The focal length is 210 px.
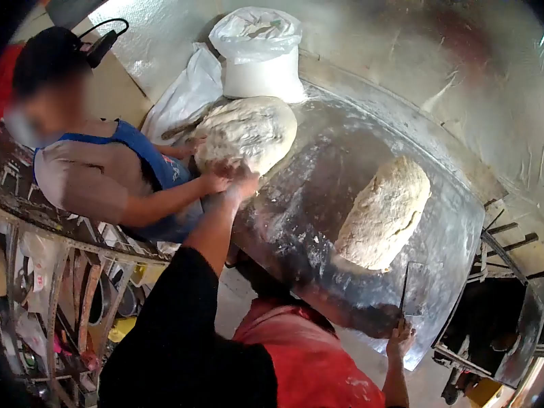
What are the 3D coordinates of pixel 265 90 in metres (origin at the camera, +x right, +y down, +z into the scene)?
(-0.031, -0.490, 0.805)

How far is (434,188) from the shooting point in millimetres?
652

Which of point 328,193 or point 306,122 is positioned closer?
point 328,193

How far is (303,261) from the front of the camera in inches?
24.80

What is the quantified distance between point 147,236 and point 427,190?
913 mm

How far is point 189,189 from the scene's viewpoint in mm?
529

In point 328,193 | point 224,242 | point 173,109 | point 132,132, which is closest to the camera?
point 224,242

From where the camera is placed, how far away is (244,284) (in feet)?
4.19

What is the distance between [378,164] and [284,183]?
0.37 metres

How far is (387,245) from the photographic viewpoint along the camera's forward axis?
1.649ft

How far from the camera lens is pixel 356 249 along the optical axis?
519 millimetres

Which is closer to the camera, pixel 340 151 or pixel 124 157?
pixel 124 157

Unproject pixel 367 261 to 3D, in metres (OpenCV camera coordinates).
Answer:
(0.257, 0.155, 0.509)

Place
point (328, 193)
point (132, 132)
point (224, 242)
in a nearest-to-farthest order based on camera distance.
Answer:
point (224, 242)
point (132, 132)
point (328, 193)

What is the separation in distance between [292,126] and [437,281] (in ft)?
2.61

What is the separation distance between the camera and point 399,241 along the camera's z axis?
51.7 centimetres

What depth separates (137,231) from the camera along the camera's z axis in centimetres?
53.8

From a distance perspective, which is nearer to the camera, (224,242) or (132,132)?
(224,242)

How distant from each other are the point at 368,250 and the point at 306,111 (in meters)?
0.63

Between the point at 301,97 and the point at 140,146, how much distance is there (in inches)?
27.53

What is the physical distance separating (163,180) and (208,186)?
134 mm

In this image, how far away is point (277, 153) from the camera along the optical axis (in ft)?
2.36

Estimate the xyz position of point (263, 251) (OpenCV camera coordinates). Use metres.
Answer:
(-0.029, 0.155, 0.669)
